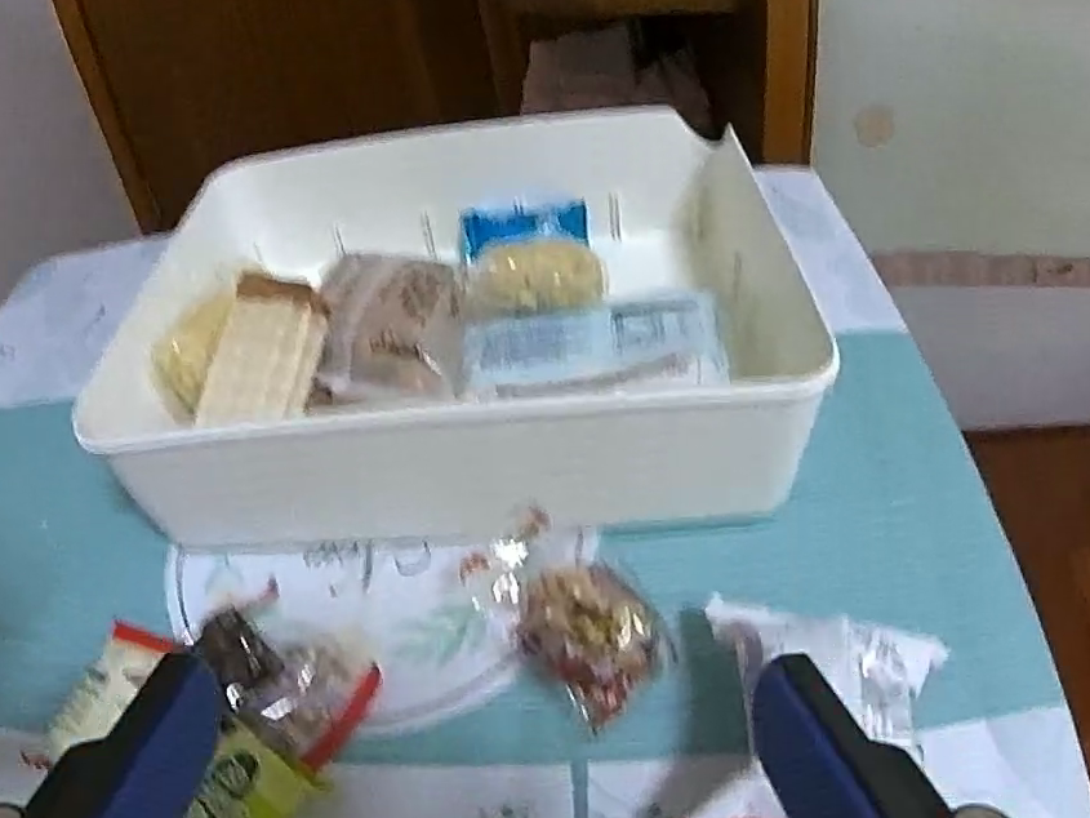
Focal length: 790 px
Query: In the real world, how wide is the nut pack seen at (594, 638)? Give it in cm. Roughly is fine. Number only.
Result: 5
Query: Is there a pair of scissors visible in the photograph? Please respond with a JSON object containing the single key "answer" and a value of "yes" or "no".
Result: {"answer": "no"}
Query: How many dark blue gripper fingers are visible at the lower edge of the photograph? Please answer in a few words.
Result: Two gripper fingers
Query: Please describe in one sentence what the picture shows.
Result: The picture shows a white plastic container holding several packaged items on a teal and white table surface, with further small packets lying in front of it near the fingers of a gripper.
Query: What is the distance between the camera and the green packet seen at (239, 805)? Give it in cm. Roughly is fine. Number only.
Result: 25
